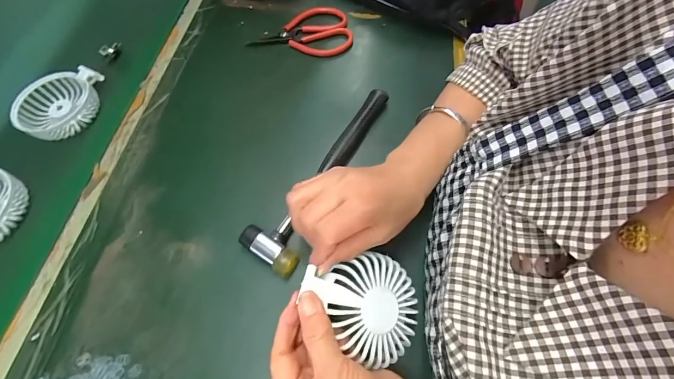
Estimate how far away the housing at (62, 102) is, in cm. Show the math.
Edges: (9, 110), (105, 78)
Actual size parallel to the image plane ≈ 12.9 cm
Apparent size = √((105 − 9)² + (110 − 78)²) = 101 px
Focal length ≈ 330 px
Depth = focal length × actual size / apparent size = 330 × 12.9 / 101 = 42.1 cm
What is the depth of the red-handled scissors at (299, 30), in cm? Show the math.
Edges: (247, 43), (353, 43)
Actual size parallel to the image plane ≈ 15.3 cm
Apparent size = 353 − 247 = 106 px
Depth = focal length × actual size / apparent size = 330 × 15.3 / 106 = 47.6 cm
